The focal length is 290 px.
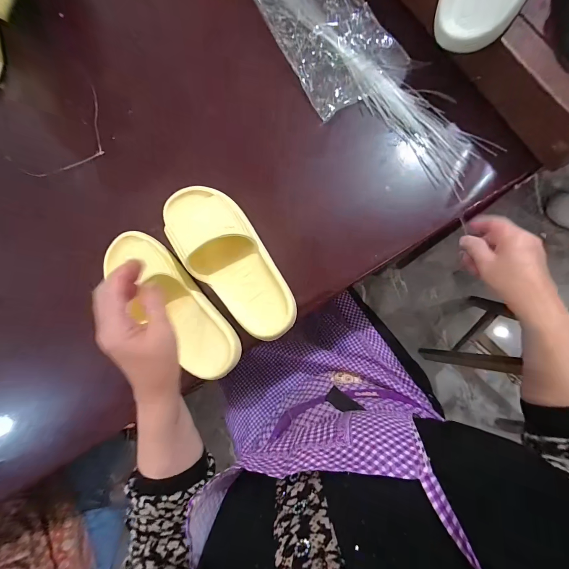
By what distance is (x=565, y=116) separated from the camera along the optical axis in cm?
31.5

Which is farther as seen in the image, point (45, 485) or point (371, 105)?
point (45, 485)

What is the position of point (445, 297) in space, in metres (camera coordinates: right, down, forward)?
(0.614, 0.053, 1.089)

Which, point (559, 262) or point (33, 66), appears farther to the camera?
point (559, 262)

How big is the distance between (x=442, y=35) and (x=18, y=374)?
91.3 cm

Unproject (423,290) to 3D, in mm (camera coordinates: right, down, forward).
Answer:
(536, 26, 1103)

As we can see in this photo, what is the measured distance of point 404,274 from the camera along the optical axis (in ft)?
3.656

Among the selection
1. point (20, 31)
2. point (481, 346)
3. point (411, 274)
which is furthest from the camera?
point (411, 274)

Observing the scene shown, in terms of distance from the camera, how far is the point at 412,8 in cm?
40.2

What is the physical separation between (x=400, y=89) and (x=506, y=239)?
0.253 meters

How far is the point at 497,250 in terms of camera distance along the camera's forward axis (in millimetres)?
338

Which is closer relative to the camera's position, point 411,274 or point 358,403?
point 358,403

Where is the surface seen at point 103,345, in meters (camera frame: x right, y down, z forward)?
(-0.166, 0.057, 0.259)

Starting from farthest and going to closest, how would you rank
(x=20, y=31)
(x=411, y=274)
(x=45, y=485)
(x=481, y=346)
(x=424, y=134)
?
(x=411, y=274)
(x=481, y=346)
(x=45, y=485)
(x=20, y=31)
(x=424, y=134)

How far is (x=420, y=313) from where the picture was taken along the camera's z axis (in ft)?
3.640

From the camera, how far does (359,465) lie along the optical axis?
22.3cm

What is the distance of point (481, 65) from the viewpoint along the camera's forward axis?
1.239ft

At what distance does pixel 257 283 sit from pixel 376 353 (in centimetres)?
28.1

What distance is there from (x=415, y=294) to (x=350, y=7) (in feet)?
3.012

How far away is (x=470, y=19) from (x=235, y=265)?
39.5cm

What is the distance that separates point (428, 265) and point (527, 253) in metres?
0.820

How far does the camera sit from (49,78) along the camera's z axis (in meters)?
0.571

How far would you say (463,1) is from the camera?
1.054 feet
